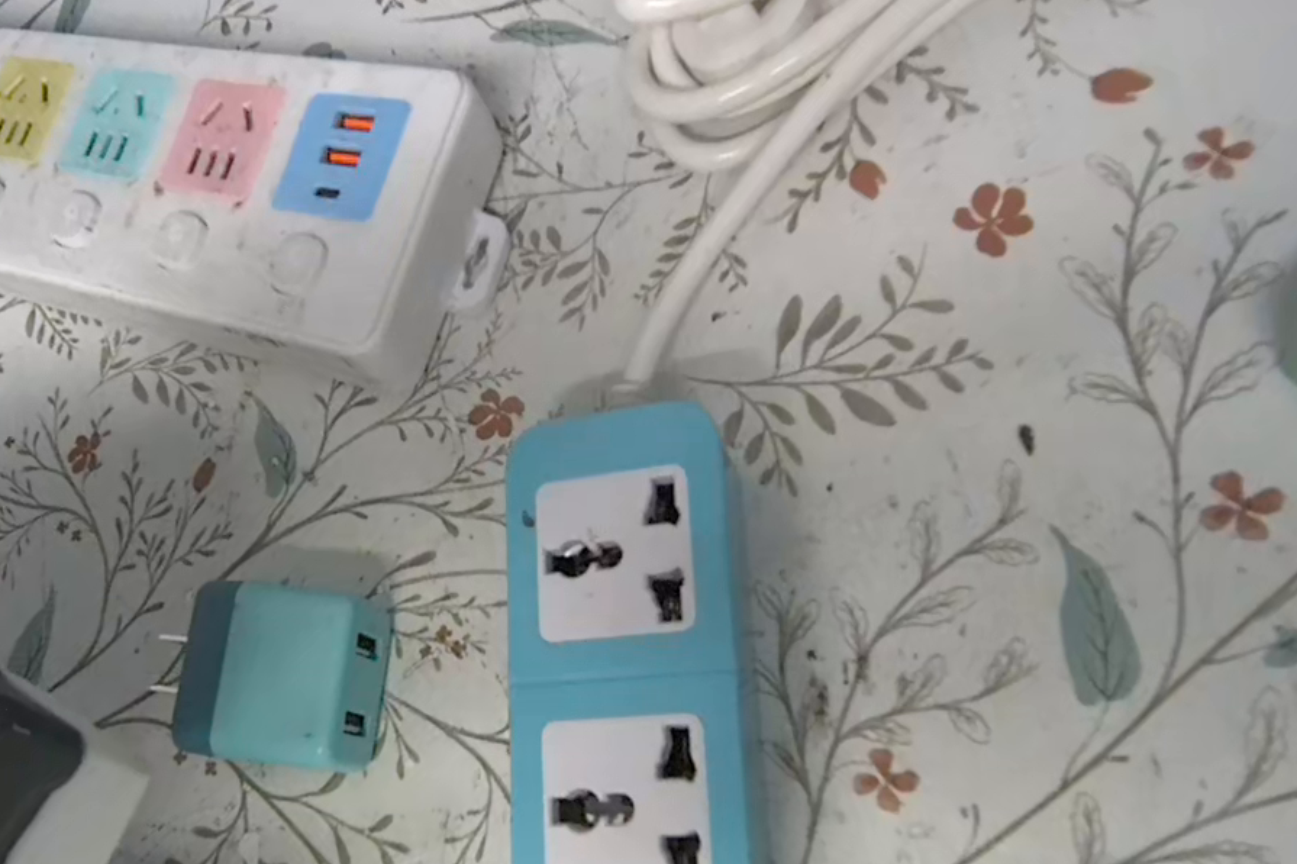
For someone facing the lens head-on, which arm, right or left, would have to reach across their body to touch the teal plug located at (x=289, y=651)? left
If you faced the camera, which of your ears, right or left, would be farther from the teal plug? left
